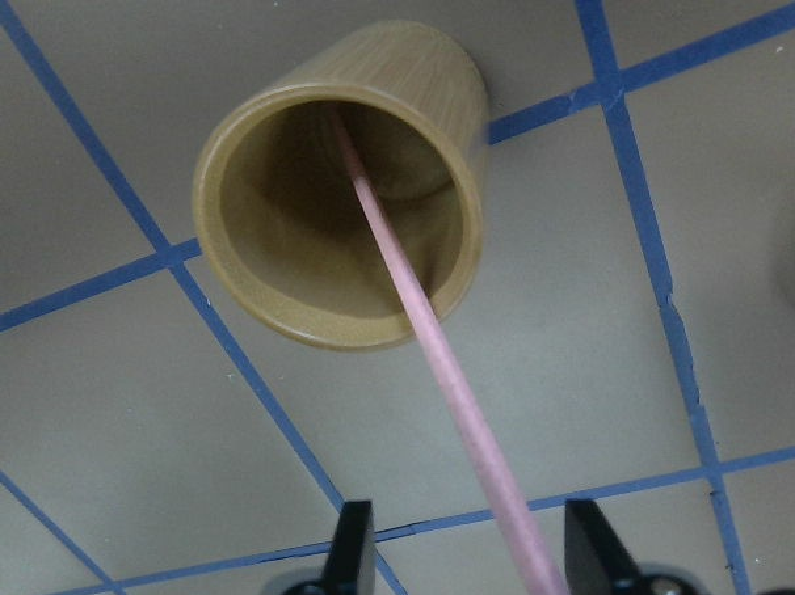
In image pixel coordinates, with x growing rightward, does the wooden cup located at (284, 232) have a smaller x value than the pale-pink chopstick located at (546, 589)? Answer: yes
If the wooden cup located at (284, 232) is pushed straight away from the pale-pink chopstick located at (546, 589), which way does the wooden cup located at (284, 232) slide in the image, right or left? Answer: left
Switching sharp focus from the wooden cup located at (284, 232) to the pale-pink chopstick located at (546, 589), should the focus distance move farther or nearer? Answer: nearer
Would an on-camera flash light the pale-pink chopstick located at (546, 589) less strongly than the wooden cup located at (284, 232)? Answer: no
